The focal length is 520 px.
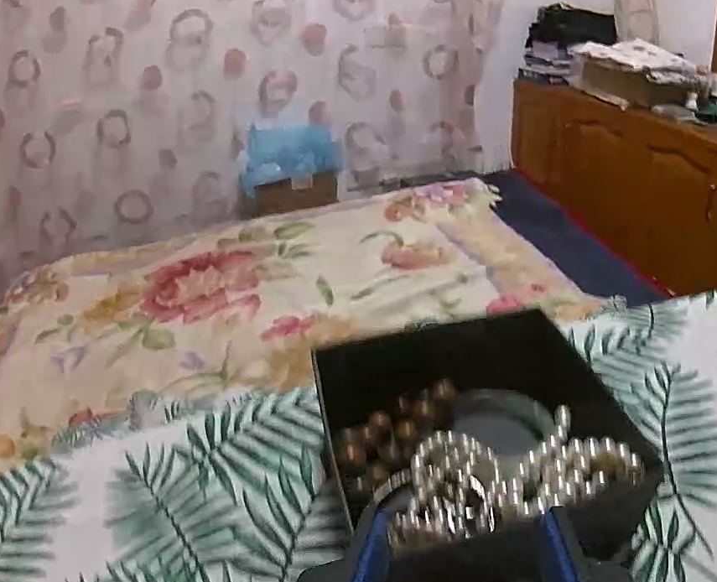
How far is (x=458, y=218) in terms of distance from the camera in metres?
1.262

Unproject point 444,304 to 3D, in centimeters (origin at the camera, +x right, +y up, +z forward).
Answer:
(15.3, -2.4, 91.2)

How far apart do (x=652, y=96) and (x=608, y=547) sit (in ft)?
5.433

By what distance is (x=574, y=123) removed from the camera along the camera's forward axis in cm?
177.9

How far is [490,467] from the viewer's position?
0.701ft

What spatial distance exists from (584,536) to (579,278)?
2.867 ft

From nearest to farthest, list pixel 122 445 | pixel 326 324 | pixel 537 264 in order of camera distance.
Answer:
pixel 122 445 < pixel 326 324 < pixel 537 264

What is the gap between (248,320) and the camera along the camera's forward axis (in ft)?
3.071

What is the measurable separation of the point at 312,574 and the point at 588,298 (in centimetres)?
90.9

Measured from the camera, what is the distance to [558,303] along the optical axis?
893 mm

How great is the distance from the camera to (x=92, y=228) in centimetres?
186.0

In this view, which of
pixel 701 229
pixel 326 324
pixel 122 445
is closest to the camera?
pixel 122 445

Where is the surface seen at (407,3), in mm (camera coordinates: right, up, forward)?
(131, 1143, 1810)

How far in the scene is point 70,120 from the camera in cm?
165.3

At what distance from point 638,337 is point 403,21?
1.874 meters

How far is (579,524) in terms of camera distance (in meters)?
0.170

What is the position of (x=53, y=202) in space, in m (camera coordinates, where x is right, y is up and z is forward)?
(-1.207, 0.399, 1.758)

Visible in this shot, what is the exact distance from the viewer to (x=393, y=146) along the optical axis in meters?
2.071

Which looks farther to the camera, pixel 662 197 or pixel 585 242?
pixel 662 197

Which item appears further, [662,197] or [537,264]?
[662,197]

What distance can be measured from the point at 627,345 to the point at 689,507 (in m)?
0.140

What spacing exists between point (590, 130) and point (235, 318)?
56.51 inches

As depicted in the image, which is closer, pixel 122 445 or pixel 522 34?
pixel 122 445
